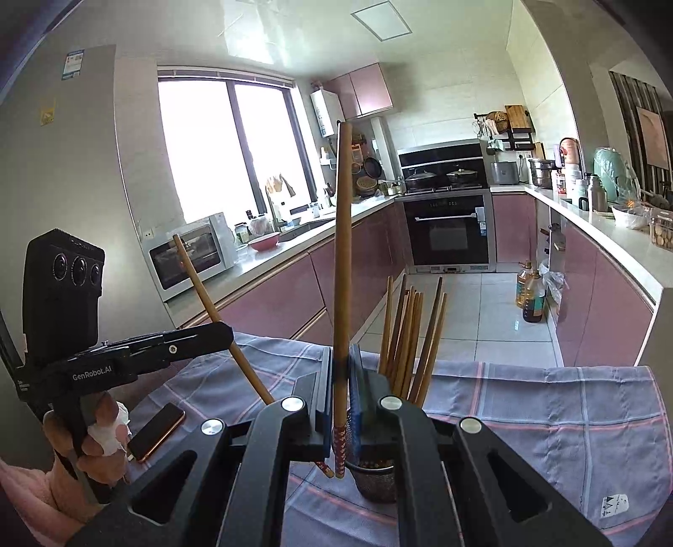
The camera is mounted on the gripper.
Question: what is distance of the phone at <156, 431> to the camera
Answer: ~0.34 metres

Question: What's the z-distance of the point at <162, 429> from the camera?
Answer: ~0.35 metres

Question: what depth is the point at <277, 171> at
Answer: ~2.01 metres

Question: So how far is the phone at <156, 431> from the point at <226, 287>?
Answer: ~0.59 metres

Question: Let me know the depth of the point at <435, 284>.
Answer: ~2.22 metres

